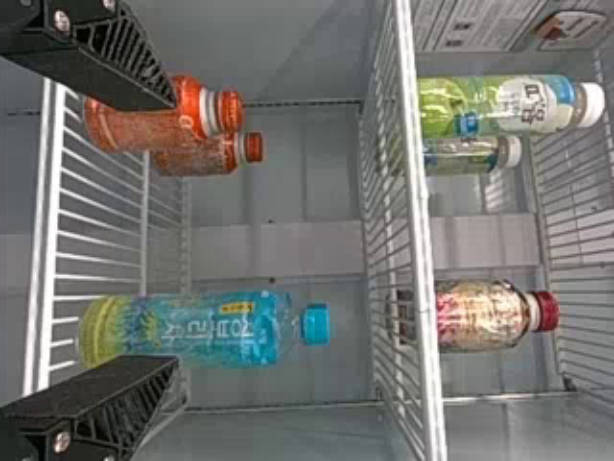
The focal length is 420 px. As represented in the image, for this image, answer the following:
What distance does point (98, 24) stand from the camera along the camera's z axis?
13.4cm

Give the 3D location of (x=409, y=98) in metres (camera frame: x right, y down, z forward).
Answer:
(0.082, -0.105, 0.329)

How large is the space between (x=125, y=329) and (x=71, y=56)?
0.27 m

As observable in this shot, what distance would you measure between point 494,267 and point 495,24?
0.36 meters

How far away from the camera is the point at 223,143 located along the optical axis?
1.637ft

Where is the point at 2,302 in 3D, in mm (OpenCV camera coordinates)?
(-476, 113, 674)

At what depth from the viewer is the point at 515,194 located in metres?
0.67

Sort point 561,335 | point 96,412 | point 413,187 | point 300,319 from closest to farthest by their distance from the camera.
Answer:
point 96,412 → point 413,187 → point 300,319 → point 561,335

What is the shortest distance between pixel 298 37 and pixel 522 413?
0.55 m

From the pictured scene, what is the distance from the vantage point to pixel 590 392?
0.56m

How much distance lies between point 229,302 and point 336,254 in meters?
0.31

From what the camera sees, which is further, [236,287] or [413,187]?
[236,287]

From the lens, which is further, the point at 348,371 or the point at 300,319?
the point at 348,371

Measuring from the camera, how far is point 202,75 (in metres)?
0.58

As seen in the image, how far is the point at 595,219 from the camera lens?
0.60 meters

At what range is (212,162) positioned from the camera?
0.51 meters

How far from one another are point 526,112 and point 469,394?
0.45m

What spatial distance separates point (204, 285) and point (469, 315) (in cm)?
42.7

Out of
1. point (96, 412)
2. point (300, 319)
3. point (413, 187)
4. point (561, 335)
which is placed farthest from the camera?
point (561, 335)

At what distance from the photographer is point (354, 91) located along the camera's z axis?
2.077 feet

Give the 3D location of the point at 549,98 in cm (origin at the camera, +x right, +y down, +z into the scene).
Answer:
(20.9, -11.3, 34.6)

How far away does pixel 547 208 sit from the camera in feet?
2.09
